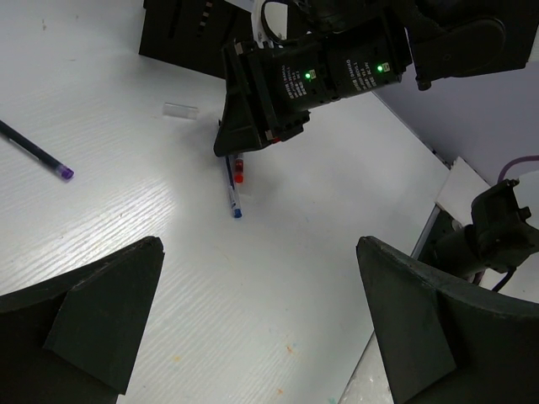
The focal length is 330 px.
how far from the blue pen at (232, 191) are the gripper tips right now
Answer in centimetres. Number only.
22.4

